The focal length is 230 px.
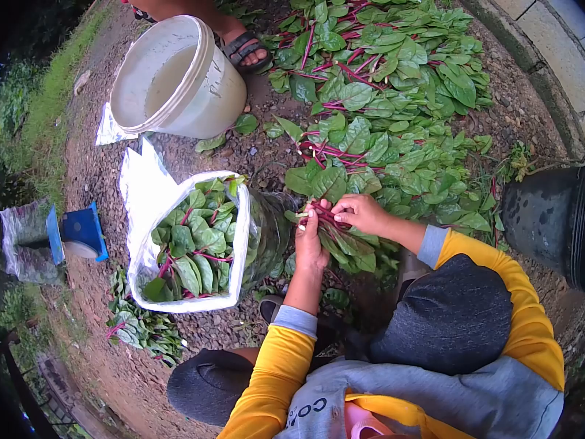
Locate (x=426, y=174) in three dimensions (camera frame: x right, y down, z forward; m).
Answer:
(0.321, -0.110, 0.465)

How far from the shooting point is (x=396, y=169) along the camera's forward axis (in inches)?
18.45

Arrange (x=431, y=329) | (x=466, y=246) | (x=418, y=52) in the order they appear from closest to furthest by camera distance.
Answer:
(x=431, y=329), (x=466, y=246), (x=418, y=52)

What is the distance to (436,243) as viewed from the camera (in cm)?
31.8

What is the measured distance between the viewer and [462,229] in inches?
19.55

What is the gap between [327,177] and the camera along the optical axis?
48.9 cm

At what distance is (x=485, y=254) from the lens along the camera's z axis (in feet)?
0.81

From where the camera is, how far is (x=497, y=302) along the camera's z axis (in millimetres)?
132

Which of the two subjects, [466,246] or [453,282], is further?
[466,246]

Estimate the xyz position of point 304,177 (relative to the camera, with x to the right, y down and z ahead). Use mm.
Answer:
(28, -101, 540)

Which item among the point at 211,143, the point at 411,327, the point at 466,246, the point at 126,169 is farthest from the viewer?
the point at 126,169

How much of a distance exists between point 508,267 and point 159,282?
67.3cm

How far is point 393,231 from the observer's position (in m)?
0.38

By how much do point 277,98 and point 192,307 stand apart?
0.58 m

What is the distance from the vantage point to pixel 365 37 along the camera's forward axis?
430 millimetres

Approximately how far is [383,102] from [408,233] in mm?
344

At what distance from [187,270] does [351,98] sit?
0.56m

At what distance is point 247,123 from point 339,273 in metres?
0.50

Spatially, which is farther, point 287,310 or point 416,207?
point 416,207

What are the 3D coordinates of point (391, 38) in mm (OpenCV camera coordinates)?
(245, -470, 395)

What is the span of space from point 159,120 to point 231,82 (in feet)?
0.73

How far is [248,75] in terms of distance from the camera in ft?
1.89

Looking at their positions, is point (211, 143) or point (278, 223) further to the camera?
point (211, 143)
